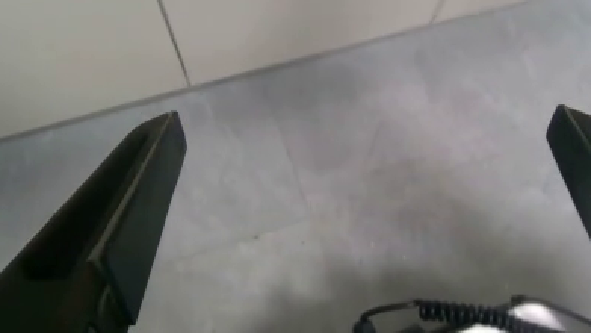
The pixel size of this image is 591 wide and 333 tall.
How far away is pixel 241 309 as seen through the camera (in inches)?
29.58

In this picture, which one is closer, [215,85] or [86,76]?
[86,76]

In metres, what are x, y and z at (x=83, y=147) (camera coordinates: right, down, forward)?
(-0.335, -0.032, 0.803)

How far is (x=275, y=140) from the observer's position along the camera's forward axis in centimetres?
83.2

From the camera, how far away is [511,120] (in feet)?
2.806

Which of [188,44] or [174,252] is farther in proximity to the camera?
[174,252]

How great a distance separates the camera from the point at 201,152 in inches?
32.14

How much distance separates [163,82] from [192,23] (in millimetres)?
131

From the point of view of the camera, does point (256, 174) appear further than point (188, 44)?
Yes

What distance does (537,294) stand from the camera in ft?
2.494

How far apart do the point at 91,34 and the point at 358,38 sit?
1.260 feet

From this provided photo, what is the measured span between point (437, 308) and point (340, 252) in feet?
0.553

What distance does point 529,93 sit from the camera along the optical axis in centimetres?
87.1

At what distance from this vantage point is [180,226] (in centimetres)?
78.4

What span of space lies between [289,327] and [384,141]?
33.9 centimetres

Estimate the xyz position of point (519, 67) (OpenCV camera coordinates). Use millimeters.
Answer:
(418, -186, 886)

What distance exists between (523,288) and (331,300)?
0.307 metres

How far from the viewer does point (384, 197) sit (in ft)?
2.661

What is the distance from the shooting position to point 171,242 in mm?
775

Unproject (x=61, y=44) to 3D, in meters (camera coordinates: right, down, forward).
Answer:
(-0.259, -0.136, 0.557)

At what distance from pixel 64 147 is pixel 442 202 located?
61.5cm
